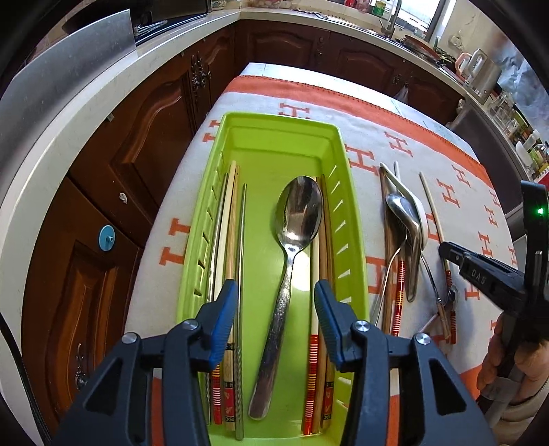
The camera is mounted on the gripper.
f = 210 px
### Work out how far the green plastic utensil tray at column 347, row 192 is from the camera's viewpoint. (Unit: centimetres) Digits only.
17

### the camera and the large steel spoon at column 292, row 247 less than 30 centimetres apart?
Yes

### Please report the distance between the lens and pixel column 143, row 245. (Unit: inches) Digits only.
14

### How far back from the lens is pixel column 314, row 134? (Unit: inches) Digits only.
8

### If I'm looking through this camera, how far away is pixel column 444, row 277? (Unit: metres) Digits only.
0.19

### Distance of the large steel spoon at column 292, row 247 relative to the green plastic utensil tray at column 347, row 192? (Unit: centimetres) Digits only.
6

